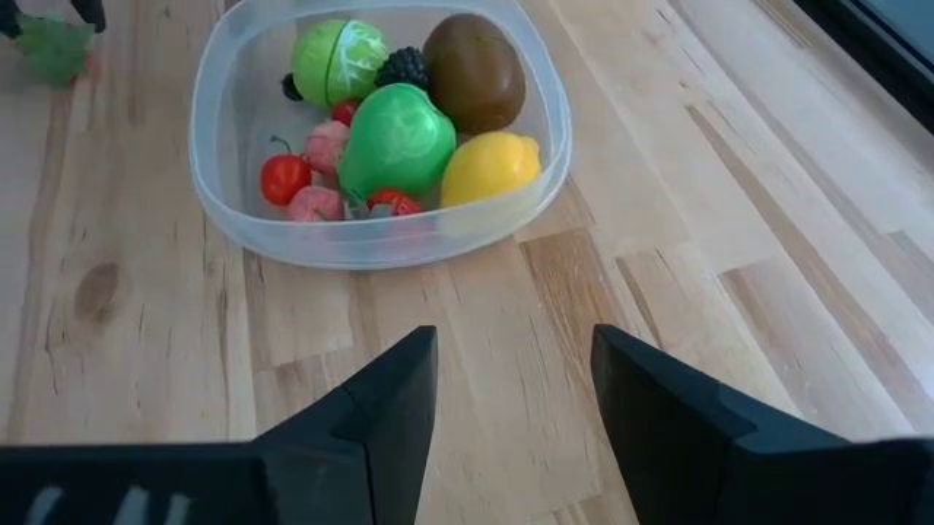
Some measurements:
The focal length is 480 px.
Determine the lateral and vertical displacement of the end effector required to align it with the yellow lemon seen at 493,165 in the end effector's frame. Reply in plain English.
Move 0.3 centimetres left and 2.4 centimetres up.
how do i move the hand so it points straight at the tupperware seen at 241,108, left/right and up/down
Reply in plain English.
You'd go 14.6 centimetres left and 4.5 centimetres up.
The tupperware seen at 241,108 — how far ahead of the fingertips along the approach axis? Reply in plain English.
Close to 19.0 centimetres.
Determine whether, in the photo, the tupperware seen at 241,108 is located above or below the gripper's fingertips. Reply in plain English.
The tupperware seen at 241,108 appears above the gripper's fingertips in the photo.
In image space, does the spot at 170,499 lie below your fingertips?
Yes.
